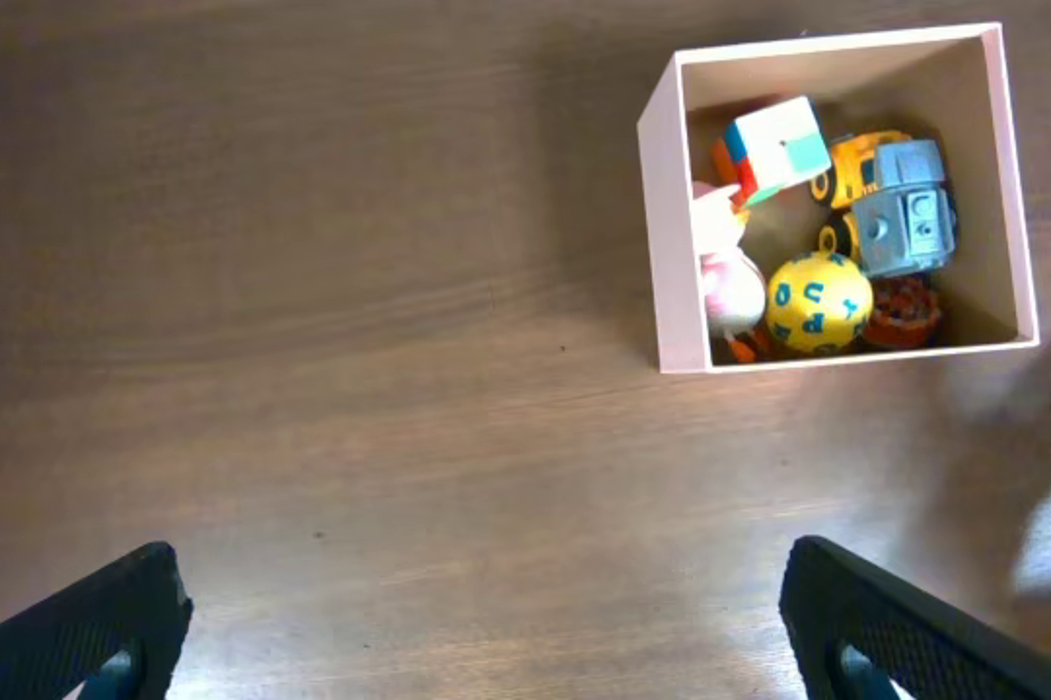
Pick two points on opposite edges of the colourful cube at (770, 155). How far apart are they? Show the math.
Physical span ≈ 5.2 cm
Edge pixels: (755, 113), (783, 188)
Span in the image = √((783 − 755)² + (188 − 113)²) = 80 px
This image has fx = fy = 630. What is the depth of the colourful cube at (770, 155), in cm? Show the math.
Distance = focal length × physical span / span in the image = 630 × 5.2 / 80 = 41.0 cm
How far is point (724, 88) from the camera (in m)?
0.411
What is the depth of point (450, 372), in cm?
46.0
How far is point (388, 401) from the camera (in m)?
0.460
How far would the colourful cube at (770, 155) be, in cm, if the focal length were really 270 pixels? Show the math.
Distance = focal length × physical span / span in the image = 270 × 5.2 / 80 = 17.6 cm
